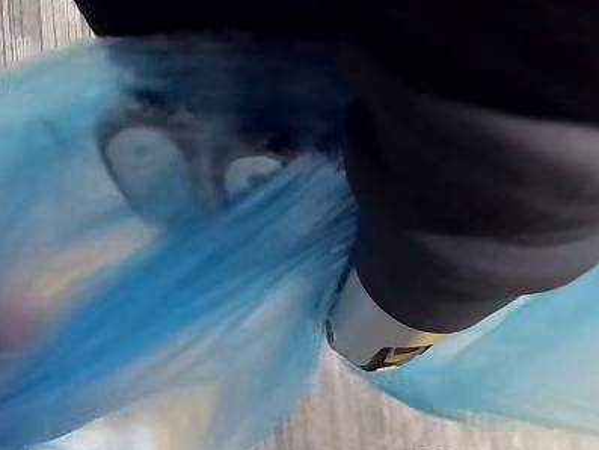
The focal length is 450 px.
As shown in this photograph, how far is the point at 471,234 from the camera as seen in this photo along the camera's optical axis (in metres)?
0.07

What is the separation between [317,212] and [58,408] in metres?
0.09

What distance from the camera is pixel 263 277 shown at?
0.12 m

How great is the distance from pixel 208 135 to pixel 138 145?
17mm

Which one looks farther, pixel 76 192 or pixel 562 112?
pixel 76 192

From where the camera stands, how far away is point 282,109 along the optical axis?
0.11m

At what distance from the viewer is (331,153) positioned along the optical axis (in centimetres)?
10.8

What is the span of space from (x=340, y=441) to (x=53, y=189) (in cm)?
67.5

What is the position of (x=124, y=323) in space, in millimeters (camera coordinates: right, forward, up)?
(-43, 121, -25)

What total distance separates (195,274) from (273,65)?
0.171ft

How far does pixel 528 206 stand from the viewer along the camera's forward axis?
6.2 cm

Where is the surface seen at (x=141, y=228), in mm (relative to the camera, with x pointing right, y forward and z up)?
(-38, 120, -1)

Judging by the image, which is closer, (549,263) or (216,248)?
(549,263)

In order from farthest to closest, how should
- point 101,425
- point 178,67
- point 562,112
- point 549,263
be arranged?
point 101,425
point 178,67
point 549,263
point 562,112

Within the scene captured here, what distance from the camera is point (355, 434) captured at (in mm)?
700

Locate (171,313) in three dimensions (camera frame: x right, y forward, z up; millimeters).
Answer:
(-32, 120, -23)

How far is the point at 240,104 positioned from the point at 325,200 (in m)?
0.03

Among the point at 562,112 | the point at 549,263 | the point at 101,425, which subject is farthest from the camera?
the point at 101,425

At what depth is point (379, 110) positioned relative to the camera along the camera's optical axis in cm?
6.9

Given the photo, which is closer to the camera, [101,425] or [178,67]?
[178,67]

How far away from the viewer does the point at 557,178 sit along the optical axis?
57 millimetres

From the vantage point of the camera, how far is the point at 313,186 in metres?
0.11
